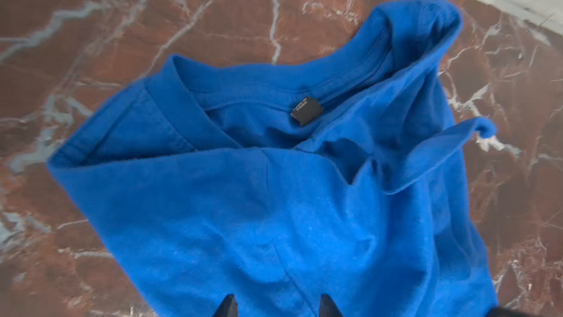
Query: which way should the gripper go, right or left, to give the black label @ (307, 110) more room?
Result: left
Query: From the blue cloth @ (226, 200), which vertical direction in the image leads to the black label @ (307, 110)? Say up or down.
Result: up
Query: How should the gripper move laterally to line up with the blue cloth @ (226, 200): to the right or to the left?
Result: left
